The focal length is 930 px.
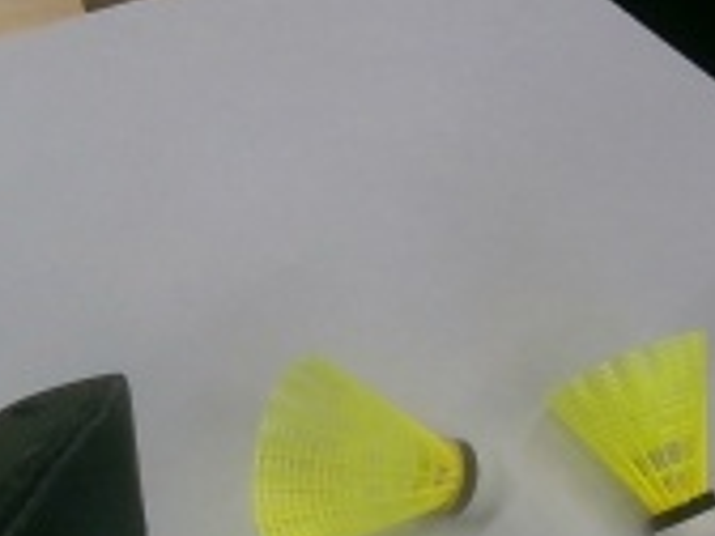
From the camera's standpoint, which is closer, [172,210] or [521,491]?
[521,491]

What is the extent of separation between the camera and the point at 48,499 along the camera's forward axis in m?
0.077

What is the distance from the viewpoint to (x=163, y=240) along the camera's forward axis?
370 mm

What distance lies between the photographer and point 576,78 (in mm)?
509

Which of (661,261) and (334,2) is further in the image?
(334,2)

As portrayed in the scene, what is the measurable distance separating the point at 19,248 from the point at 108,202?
4.0 centimetres

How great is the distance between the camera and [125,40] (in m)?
0.438

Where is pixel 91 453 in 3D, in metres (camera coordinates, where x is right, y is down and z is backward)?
(-0.024, 0.017, -0.084)

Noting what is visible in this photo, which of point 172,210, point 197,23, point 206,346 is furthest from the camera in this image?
point 197,23

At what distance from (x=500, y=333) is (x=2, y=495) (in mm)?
319

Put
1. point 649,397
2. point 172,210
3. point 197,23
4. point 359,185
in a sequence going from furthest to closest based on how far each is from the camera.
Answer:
1. point 197,23
2. point 359,185
3. point 172,210
4. point 649,397

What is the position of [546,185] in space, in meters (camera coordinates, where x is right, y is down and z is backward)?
(0.092, -0.040, -0.446)

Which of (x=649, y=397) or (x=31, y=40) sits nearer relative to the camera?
(x=649, y=397)

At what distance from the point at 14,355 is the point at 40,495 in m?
0.263

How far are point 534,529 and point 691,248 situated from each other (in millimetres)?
187

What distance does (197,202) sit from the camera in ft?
1.268

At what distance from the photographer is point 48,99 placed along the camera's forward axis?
40.3 centimetres

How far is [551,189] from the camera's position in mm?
445

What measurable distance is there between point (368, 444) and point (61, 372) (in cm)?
11.4

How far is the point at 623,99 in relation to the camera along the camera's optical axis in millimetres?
507

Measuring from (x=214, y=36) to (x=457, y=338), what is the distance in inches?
7.54

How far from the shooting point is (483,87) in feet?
1.583

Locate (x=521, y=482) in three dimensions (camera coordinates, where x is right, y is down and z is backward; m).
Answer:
(0.061, 0.080, -0.334)
